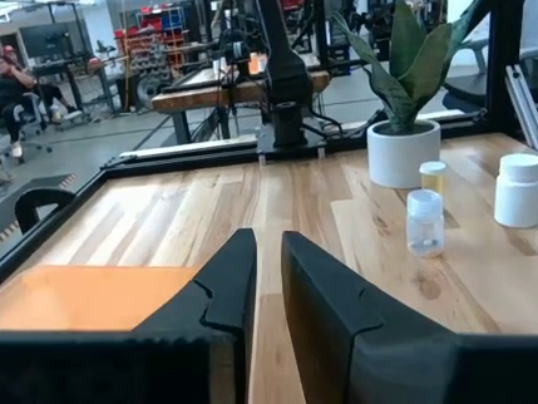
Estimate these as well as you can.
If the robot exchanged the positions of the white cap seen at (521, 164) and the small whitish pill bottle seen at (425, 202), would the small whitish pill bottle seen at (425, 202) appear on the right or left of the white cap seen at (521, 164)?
right
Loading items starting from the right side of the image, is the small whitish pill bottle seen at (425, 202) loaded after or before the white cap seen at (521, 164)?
after
